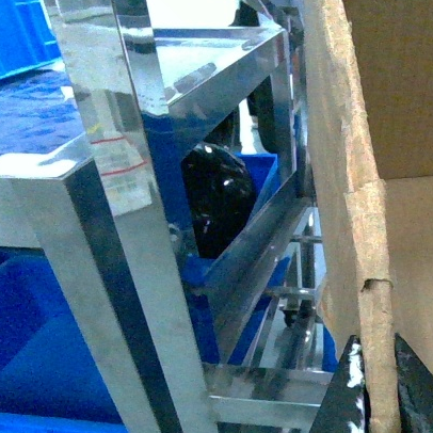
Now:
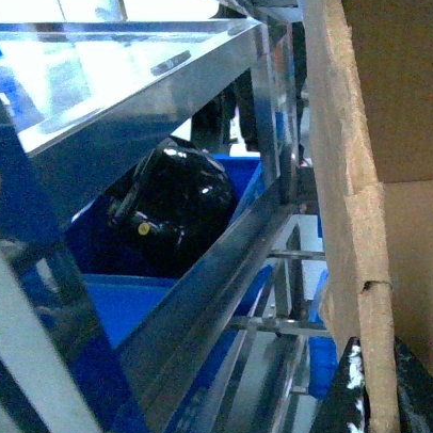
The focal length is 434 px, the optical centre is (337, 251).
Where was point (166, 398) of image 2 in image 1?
[224, 341]
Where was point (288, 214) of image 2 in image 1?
[303, 206]
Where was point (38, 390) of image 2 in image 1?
[153, 307]
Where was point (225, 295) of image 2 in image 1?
[258, 269]
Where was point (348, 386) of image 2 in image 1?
on the gripper
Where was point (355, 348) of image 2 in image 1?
on the gripper
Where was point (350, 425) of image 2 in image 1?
on the gripper
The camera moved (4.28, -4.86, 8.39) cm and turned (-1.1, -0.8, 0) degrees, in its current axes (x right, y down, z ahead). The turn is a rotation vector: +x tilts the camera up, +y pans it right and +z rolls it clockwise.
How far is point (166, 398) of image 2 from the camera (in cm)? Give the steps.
In image 1: (224, 341)
Lens distortion: small
Without the rotation = (224, 341) rotated by (1.1, 0.8, 0) degrees = (231, 332)
Parallax in y = 332 - 398 = -66 px
Pixels from centre = 332 - 251 = 81 px
Depth = (focal length * move down - pixels from centre * move ahead) / parallax = (434 * (-4.86) - 81 * 8.39) / (-66) = (-2109.24 - 679.59) / (-66) = -2788.83 / (-66) = 42.3 cm
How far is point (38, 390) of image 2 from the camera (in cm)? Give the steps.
In image 1: (153, 307)
Lens distortion: small
Without the rotation = (153, 307) rotated by (1.1, 0.8, 0) degrees = (161, 298)
Parallax in x = 161 - 38 = 123 px
Pixels from centre = 161 - 337 = -176 px
Depth = (focal length * move right - pixels from centre * move ahead) / parallax = (434 * 4.28 - (-176) * 8.39) / 123 = (1857.52 - (-1476.64)) / 123 = 3334.16 / 123 = 27.1 cm
